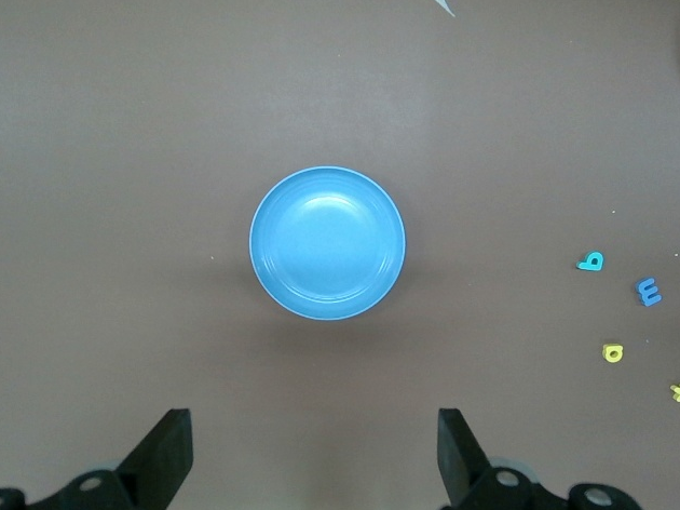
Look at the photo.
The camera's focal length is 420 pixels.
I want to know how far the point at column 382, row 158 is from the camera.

538 mm

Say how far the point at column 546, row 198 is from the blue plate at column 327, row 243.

295 mm

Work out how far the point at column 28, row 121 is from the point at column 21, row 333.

284 mm

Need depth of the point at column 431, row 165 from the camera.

540 mm

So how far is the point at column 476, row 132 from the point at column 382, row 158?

124 mm

